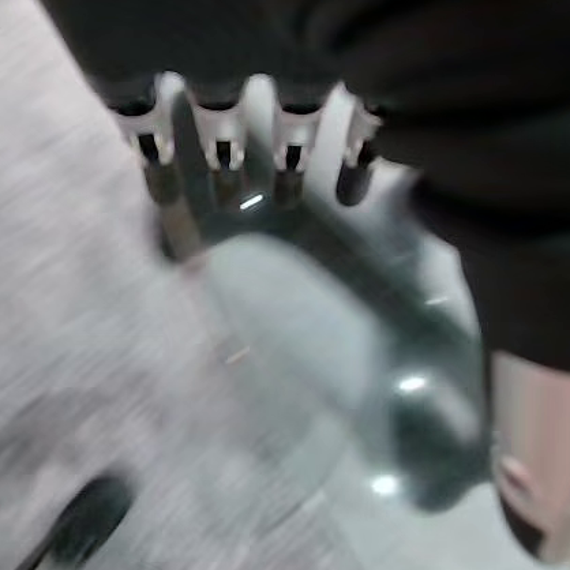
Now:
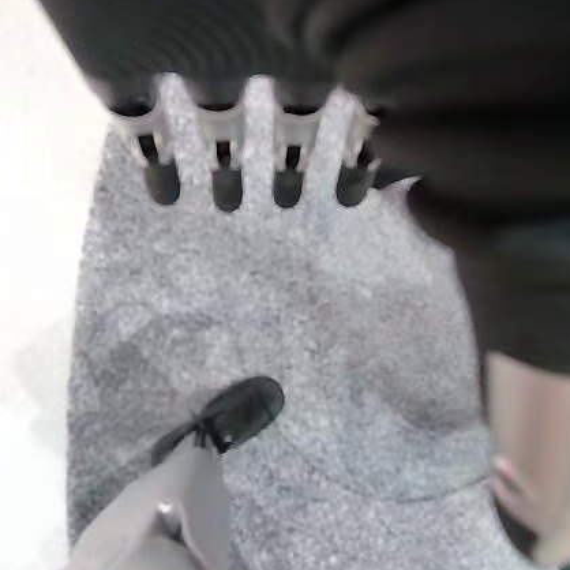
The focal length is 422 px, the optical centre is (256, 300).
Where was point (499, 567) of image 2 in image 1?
[351, 562]
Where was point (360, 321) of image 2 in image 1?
[188, 389]
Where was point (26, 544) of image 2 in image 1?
out of view
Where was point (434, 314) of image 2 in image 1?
[250, 364]
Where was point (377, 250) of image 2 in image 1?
[188, 321]
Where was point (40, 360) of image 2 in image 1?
out of view
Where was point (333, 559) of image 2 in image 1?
out of view
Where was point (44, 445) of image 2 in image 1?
out of view
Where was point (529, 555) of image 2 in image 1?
on the gripper
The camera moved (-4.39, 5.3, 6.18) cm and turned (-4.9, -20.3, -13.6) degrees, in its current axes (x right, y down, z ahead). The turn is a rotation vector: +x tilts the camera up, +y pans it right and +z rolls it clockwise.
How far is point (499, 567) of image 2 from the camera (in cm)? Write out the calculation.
Same point in image 1: (351, 562)
Lens distortion: small
Without the rotation = (351, 562) rotated by (4.9, 20.3, 13.6) degrees = (447, 577)
Disparity in x = 447 - 499 = -52 px
Pixels from centre = 447 - 256 = 191 px
Depth = (focal length · move right - pixels from centre · move ahead) / disparity = (422 · (-4.39) - 191 · 6.18) / (-52) = (-1852.58 - 1180.38) / (-52) = -3032.96 / (-52) = 58.3 cm
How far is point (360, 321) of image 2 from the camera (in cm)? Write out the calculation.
Same point in image 1: (188, 389)
Lens distortion: small
Without the rotation = (188, 389) rotated by (4.9, 20.3, 13.6) degrees = (323, 351)
Disparity in x = 323 - 360 = -37 px
Pixels from centre = 323 - 256 = 67 px
Depth = (focal length · move right - pixels from centre · move ahead) / disparity = (422 · (-4.39) - 67 · 6.18) / (-37) = (-1852.58 - 414.06) / (-37) = -2266.64 / (-37) = 61.3 cm
